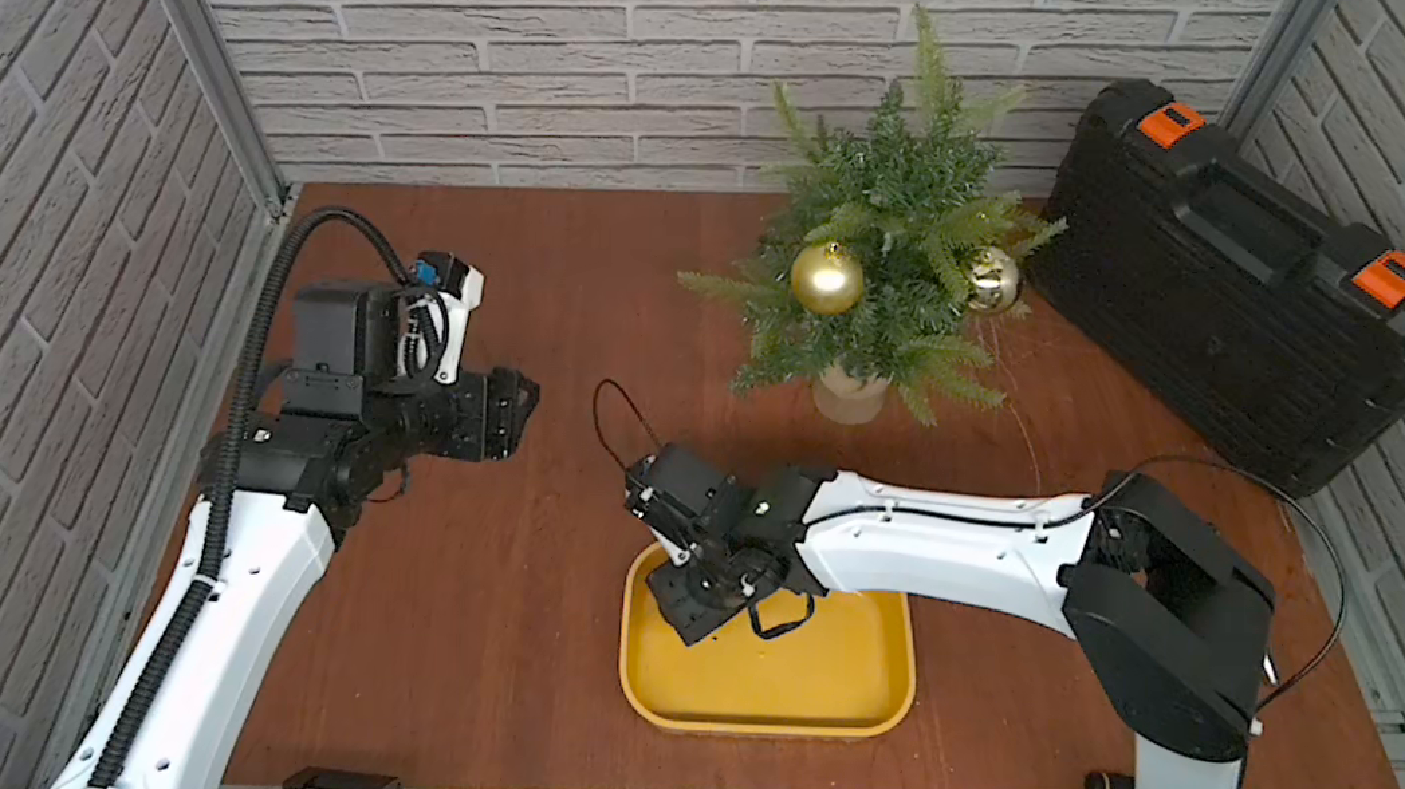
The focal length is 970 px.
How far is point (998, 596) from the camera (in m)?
0.526
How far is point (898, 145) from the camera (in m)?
0.789
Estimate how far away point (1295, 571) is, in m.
0.926
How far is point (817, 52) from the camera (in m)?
1.118
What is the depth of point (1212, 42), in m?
1.108
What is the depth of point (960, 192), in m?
0.787
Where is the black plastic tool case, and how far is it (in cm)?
(1282, 336), 86.3 cm
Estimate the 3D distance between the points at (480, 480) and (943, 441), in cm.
47.7
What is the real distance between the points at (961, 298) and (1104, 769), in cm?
41.4
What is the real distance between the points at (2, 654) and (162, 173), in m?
0.480
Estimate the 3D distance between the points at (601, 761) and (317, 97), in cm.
80.5
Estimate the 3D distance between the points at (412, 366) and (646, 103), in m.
0.583
